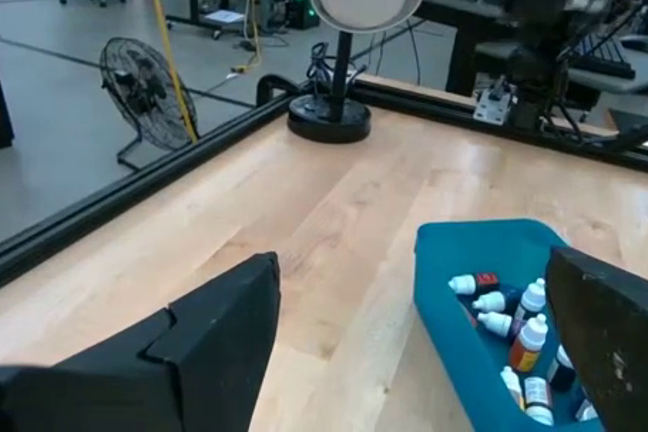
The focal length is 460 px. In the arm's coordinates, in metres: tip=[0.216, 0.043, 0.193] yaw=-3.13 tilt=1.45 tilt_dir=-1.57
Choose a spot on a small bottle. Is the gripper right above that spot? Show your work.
Small bottle: at (531, 334)
Going straight down, the gripper lands: below the image
Gap right in the image ≈ 0.133 m
Gap up in the image ≈ 0.157 m
Image right, in the arm's axes = (cos(yaw), sin(yaw)) = (cos(-3.13), sin(-3.13)) = (-1.000, -0.012)
Image up, in the arm's axes = (-sin(yaw), cos(yaw)) = (0.012, -1.000)
Move = gap right × image right + gap up × image up = 0.133 × (-1.000, -0.012) + 0.157 × (0.012, -1.000) = (-0.131, -0.159) m
Goal = tip + move = (0.216, 0.043) + (-0.131, -0.159) = (0.085, -0.116) m
Length of the move = √((-0.131)² + (-0.159)²) = 0.206 m
Lined up (within 0.02 m)? 0.206 ≥ 0.02, so no
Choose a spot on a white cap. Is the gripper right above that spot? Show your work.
White cap: at (497, 322)
Going straight down, the gripper lands: below the image
Gap right in the image ≈ 0.121 m
Gap up in the image ≈ 0.189 m
Image right, in the arm's axes = (cos(yaw), sin(yaw)) = (cos(-3.13), sin(-3.13)) = (-1.000, -0.012)
Image up, in the arm's axes = (-sin(yaw), cos(yaw)) = (0.012, -1.000)
Move = gap right × image right + gap up × image up = 0.121 × (-1.000, -0.012) + 0.189 × (0.012, -1.000) = (-0.119, -0.190) m
Goal = tip + move = (0.216, 0.043) + (-0.119, -0.190) = (0.097, -0.147) m
Length of the move = √((-0.119)² + (-0.190)²) = 0.224 m
Lined up (within 0.02 m)? 0.224 ≥ 0.02, so no
